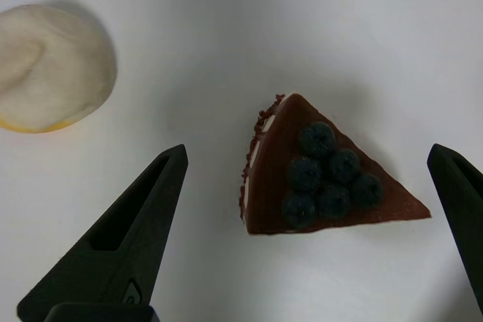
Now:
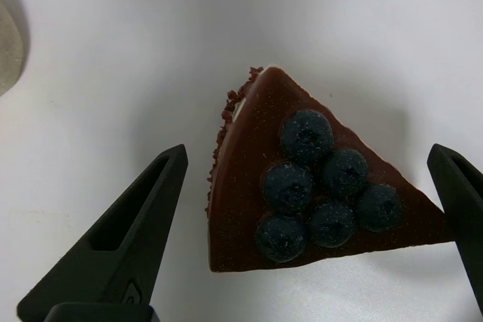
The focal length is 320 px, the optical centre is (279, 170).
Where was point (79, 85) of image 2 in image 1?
[148, 102]
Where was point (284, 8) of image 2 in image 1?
[294, 48]
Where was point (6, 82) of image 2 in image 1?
[103, 100]
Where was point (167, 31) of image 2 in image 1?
[211, 64]
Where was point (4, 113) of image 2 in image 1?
[95, 122]
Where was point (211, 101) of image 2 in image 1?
[242, 114]
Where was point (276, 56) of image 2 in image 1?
[289, 82]
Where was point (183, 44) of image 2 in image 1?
[222, 74]
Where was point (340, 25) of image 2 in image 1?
[334, 59]
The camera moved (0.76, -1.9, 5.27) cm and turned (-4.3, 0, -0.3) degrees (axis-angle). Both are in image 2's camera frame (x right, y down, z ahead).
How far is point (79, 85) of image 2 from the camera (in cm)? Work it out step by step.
In image 1: (148, 102)
Lens distortion: small
Without the rotation = (148, 102) rotated by (4.3, 0, 0.3) degrees = (146, 76)
Disparity in x = 146 − 79 = 67 px
Pixels from centre = 146 − 279 = -133 px
Depth = (focal length × move right − pixels from centre × move ahead) / disparity = (320 × 0.76 − (-133) × 5.27) / 67 = (243.2 − (-700.91)) / 67 = 944.11 / 67 = 14.1 cm
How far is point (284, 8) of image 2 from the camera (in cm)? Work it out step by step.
In image 1: (294, 48)
Lens distortion: small
Without the rotation = (294, 48) rotated by (4.3, 0, 0.3) degrees = (295, 20)
Disparity in y = 20 − 8 = 12 px
Pixels from centre = 20 − 170 = -150 px
Depth = (focal length × move down − pixels from centre × move ahead) / disparity = (320 × (-1.9) − (-150) × 5.27) / 12 = (-608 − (-790.5)) / 12 = 182.5 / 12 = 15.2 cm
